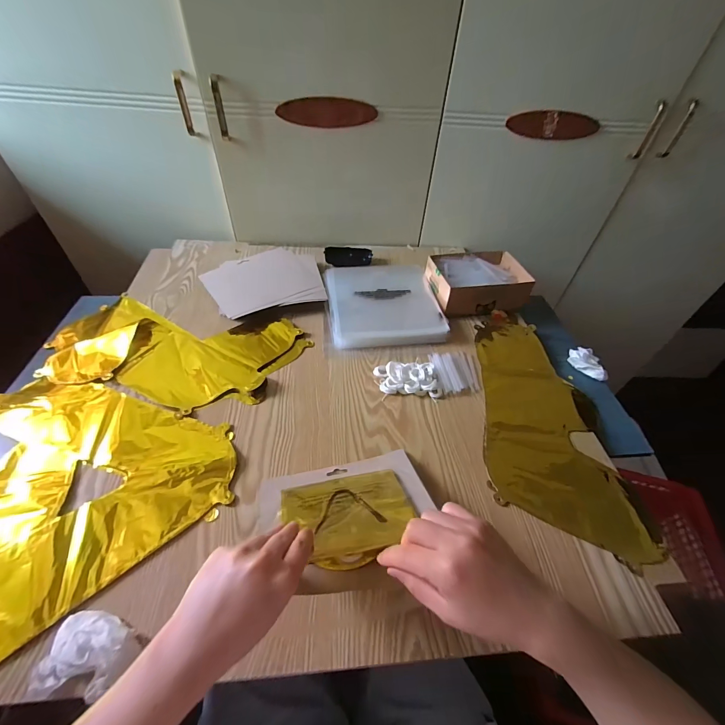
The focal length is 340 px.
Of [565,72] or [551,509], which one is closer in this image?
[551,509]

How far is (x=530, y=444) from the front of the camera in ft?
1.659

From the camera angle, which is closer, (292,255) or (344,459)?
(344,459)

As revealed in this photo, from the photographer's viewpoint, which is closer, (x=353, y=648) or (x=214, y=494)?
(x=353, y=648)

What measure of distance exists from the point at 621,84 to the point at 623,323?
802mm

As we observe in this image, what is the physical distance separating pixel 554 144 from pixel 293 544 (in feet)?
3.189

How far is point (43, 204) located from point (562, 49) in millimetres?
1227

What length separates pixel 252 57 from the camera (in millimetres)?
627

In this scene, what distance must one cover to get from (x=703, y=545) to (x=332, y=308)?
3.166 ft

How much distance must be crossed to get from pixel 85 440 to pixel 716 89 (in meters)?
1.419

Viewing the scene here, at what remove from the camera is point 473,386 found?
22.67 inches

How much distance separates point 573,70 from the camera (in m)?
0.721

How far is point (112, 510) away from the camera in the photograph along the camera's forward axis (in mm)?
407

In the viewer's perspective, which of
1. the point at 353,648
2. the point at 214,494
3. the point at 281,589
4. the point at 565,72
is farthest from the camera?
the point at 565,72

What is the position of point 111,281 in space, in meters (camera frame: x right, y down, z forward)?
(-0.744, -0.241, 1.013)

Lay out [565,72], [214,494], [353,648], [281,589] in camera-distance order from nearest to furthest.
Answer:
1. [281,589]
2. [353,648]
3. [214,494]
4. [565,72]

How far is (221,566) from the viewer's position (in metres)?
0.260

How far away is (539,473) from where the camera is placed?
47.1 cm

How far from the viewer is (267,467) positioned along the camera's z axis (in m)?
0.459

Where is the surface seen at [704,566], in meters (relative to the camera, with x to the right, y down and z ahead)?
(0.738, 0.440, 0.736)

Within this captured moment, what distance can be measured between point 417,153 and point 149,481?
802 mm

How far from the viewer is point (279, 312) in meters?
0.671

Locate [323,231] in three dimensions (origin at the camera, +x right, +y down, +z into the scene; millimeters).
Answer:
(-100, -337, 879)
